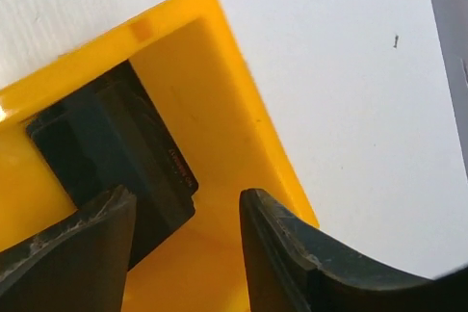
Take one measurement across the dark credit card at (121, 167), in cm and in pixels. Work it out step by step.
True size: about 6.0 cm
Edges: (71, 198), (171, 138)
Apparent size = sqrt((171 - 71)^2 + (198 - 138)^2) = 117 px
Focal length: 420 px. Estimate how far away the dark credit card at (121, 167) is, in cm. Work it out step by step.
Distance = focal length * true size / apparent size = 420 * 6.0 / 117 = 21.5 cm
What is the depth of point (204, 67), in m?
0.164
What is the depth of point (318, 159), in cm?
30.0
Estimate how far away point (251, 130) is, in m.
0.165
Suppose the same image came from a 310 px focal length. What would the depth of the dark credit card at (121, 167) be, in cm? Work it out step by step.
Distance = focal length * true size / apparent size = 310 * 6.0 / 117 = 15.9 cm
